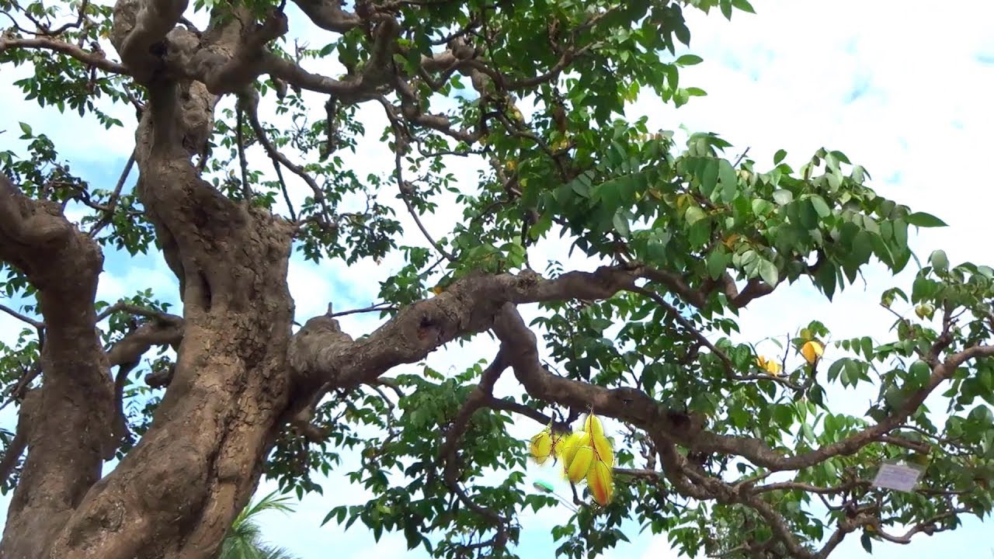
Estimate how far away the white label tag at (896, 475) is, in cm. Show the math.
Edge pixels: (876, 473), (919, 479)
Physical span ≈ 15.7 cm
Span in the image = √((919 − 876)² + (479 − 473)²) = 43 px
Focal length ≈ 810 px
Depth = focal length × physical span ÷ span in the image = 810 × 15.7 ÷ 43 = 295.7 cm
